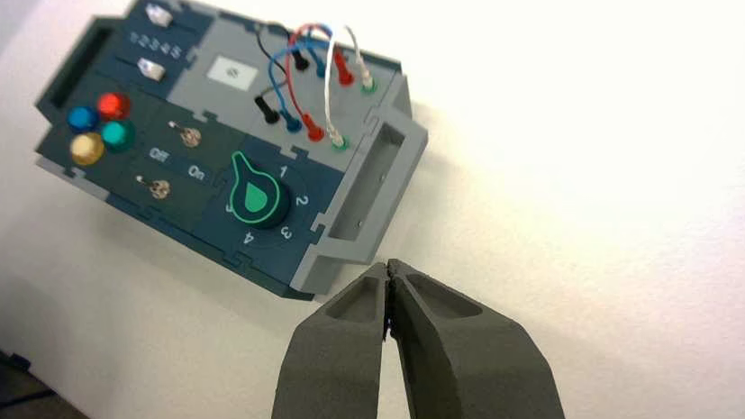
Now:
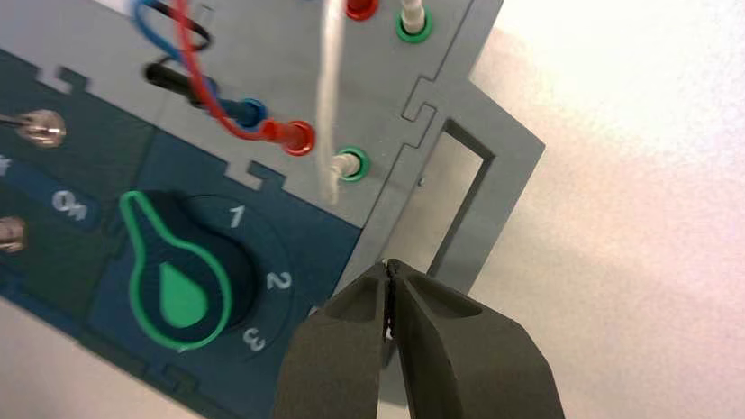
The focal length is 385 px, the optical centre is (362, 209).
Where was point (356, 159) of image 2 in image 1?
[342, 140]
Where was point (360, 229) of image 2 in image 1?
[343, 173]
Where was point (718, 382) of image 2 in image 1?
[577, 299]
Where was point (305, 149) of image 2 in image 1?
[319, 138]
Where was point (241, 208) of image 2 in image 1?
[285, 167]
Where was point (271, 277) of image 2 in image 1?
[298, 199]
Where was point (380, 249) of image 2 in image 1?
[351, 187]
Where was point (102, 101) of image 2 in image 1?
[222, 124]
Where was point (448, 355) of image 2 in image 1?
on the gripper
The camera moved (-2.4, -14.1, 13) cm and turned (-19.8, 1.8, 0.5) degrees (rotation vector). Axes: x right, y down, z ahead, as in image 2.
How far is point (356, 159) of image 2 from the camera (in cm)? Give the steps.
Same point in image 1: (342, 140)
Lens distortion: small
Without the rotation = (342, 140) rotated by (19.8, -1.8, -0.5) degrees = (325, -13)
Disparity in y = -13 - 159 = -172 px
Pixels from centre = -13 - 209 = -222 px
Depth = (focal length · move down - pixels from centre · move ahead) / disparity = (385 · (-14.1) - (-222) · 13) / (-172) = (-5428.5 - (-2886)) / (-172) = -2542.5 / (-172) = 14.8 cm
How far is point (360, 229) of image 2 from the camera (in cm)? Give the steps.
Same point in image 1: (343, 173)
Lens distortion: small
Without the rotation = (343, 173) rotated by (19.8, -1.8, -0.5) degrees = (327, 28)
Disparity in y = 28 - 229 = -201 px
Pixels from centre = 28 - 209 = -181 px
Depth = (focal length · move down - pixels from centre · move ahead) / disparity = (385 · (-14.1) - (-181) · 13) / (-201) = (-5428.5 - (-2353)) / (-201) = -3075.5 / (-201) = 15.3 cm
